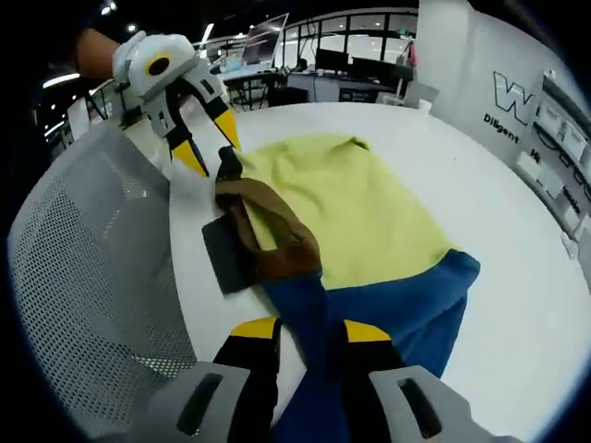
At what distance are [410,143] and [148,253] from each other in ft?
1.75

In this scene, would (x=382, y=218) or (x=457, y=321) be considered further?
(x=382, y=218)

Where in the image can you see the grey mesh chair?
[88, 269]

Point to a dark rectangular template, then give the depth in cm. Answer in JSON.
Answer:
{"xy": [224, 258], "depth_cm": 16.7}

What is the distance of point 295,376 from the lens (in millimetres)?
107

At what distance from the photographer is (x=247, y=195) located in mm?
174

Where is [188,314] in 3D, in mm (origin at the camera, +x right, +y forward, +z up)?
(-98, 129, -69)

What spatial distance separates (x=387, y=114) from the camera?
0.58 metres

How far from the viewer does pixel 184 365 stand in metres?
0.10

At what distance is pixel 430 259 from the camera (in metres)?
0.17

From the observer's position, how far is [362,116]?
19.77 inches

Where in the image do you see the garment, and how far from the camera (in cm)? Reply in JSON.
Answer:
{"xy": [369, 225], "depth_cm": 18.7}

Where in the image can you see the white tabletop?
[517,240]

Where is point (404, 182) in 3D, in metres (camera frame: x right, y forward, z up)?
(0.149, 0.268, 0.075)

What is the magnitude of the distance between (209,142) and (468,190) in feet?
1.76

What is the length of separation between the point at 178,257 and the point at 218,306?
0.07 m

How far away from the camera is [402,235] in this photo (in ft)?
0.61

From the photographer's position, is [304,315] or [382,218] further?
[382,218]

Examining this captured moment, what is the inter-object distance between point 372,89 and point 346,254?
2459 millimetres

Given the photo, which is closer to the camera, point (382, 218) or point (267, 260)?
point (267, 260)

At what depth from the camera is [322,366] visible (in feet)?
0.35
